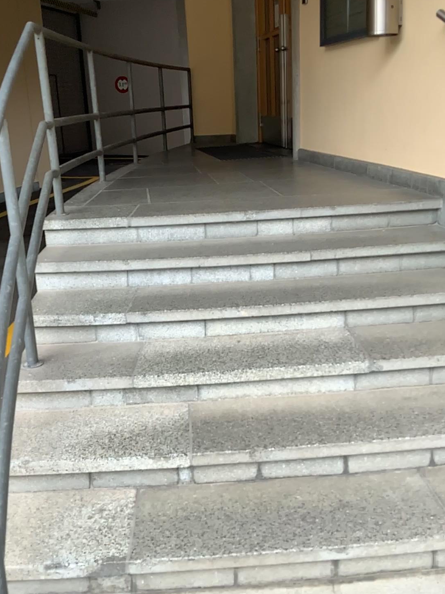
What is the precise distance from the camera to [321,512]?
6.84 feet

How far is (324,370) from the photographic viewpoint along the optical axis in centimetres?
256

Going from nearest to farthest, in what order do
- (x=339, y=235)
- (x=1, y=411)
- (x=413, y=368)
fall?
(x=1, y=411) < (x=413, y=368) < (x=339, y=235)

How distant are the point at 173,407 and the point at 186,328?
0.41 meters

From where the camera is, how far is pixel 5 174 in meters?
2.37

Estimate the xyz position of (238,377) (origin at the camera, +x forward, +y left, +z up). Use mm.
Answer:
(2567, -63, -313)

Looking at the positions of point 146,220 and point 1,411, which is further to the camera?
point 146,220

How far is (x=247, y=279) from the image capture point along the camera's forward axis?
2.95 m

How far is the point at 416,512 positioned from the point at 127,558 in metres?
0.90

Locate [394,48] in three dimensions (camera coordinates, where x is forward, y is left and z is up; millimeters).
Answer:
(3707, -1011, 1453)

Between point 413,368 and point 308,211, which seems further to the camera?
point 308,211

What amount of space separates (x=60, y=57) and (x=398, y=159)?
2.00 meters

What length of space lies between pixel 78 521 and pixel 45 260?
1.41 m

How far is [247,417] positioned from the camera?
2.39 meters

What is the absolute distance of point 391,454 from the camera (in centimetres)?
228

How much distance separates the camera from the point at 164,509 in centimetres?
213

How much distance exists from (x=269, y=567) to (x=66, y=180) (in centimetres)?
247

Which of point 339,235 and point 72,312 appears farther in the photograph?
point 339,235

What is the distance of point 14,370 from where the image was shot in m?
1.93

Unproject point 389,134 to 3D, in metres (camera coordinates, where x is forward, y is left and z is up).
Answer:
(3.90, -1.02, 0.99)

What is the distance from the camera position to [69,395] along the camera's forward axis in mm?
2522

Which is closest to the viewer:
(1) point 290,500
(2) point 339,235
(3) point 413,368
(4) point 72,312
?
(1) point 290,500

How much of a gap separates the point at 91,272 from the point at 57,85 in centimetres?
102
